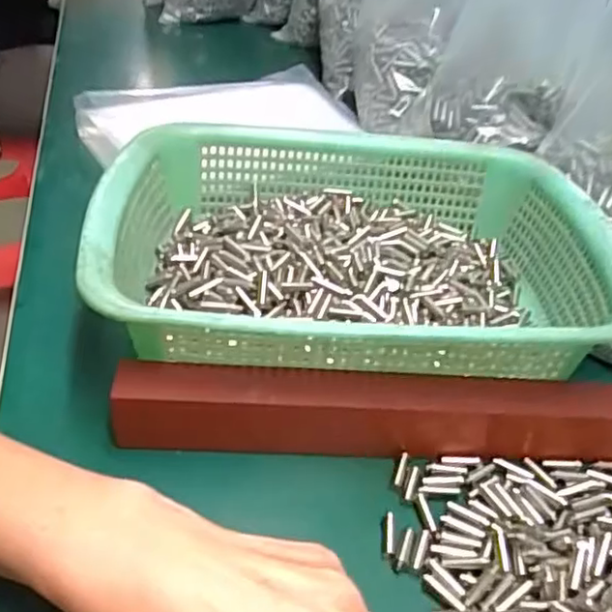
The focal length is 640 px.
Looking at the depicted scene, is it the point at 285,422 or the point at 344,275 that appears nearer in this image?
the point at 285,422

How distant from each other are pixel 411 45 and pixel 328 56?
0.494ft

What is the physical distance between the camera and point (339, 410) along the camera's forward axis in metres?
0.310

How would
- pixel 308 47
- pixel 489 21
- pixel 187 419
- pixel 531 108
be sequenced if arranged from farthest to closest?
pixel 308 47 → pixel 489 21 → pixel 531 108 → pixel 187 419

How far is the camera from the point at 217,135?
45.5cm

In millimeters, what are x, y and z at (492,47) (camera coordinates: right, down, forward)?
(168, -232, 576)

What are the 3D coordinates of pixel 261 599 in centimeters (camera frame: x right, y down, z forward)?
(-1.4, 9.4, 20.2)

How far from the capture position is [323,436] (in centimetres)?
32.4

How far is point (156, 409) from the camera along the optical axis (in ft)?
0.981

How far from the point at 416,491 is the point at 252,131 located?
10.91 inches

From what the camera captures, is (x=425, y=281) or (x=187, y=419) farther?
(x=425, y=281)

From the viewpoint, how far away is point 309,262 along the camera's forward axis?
37.9cm

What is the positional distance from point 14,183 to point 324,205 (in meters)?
1.340

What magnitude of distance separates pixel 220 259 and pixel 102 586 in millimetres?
216

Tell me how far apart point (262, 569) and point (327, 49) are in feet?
2.153

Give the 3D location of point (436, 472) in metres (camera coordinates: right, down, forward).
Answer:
(0.067, 0.085, 0.322)

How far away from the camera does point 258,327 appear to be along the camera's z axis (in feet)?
0.940

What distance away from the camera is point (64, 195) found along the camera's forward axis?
0.504m

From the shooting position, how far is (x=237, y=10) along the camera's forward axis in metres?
0.890

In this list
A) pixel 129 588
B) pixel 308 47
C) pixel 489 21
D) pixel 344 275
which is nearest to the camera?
pixel 129 588

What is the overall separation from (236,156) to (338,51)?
1.105 ft

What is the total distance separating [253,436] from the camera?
0.318m

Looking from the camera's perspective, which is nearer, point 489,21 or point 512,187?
point 512,187
